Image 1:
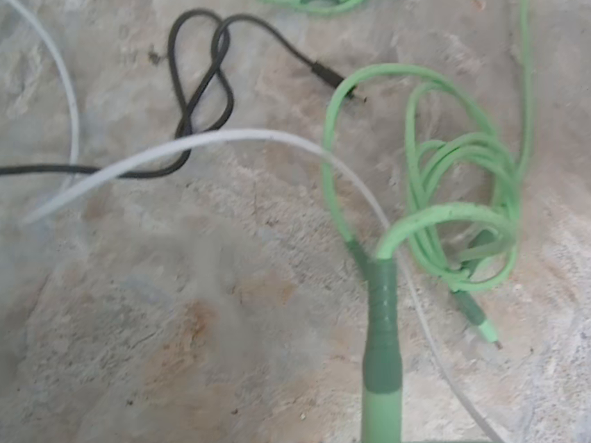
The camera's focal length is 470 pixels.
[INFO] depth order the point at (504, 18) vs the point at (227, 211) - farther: The point at (504, 18).
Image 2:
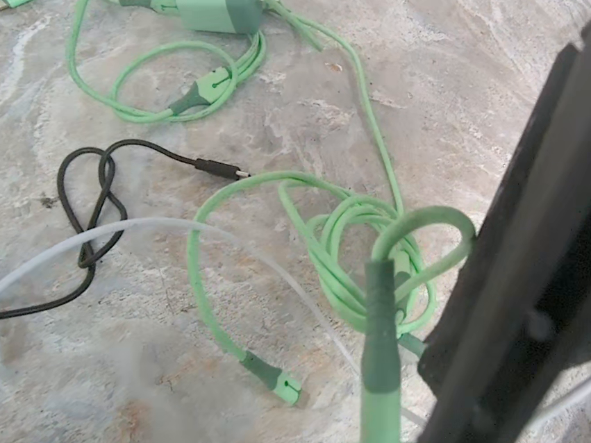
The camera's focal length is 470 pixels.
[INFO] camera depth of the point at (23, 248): 26.6 cm.
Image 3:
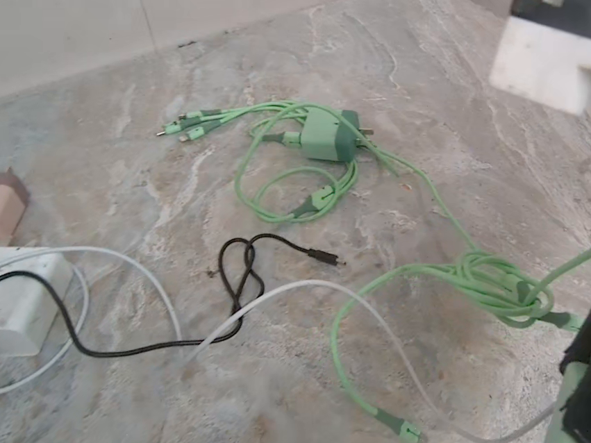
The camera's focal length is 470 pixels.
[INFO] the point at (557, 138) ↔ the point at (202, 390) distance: 40.1 cm.
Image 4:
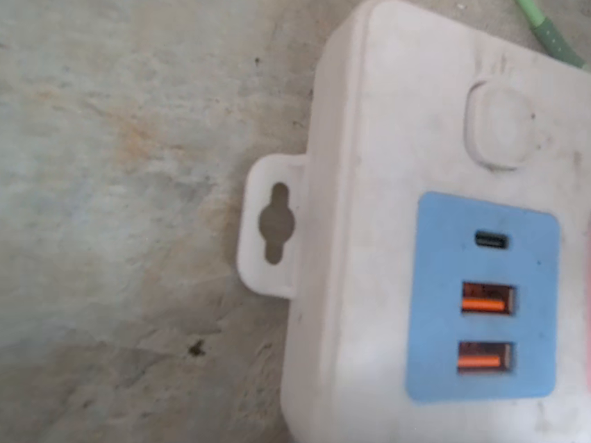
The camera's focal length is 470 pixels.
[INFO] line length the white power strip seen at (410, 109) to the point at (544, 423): 6.1 cm.
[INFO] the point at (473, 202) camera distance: 8.1 cm.
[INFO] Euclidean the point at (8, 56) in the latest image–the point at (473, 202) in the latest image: 8.5 cm.
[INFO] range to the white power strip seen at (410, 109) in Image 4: 8.0 cm.
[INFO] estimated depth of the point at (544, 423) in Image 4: 8.2 cm.
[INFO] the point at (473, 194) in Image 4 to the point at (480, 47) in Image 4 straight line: 2.7 cm.
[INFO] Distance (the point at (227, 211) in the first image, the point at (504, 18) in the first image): 19.1 cm.
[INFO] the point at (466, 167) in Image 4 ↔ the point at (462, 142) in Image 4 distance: 0.4 cm.
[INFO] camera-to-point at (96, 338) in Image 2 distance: 24.2 cm.
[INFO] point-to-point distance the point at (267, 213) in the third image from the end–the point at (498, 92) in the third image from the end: 18.1 cm.
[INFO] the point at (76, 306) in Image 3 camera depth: 36.7 cm.
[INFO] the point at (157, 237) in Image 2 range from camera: 26.5 cm.
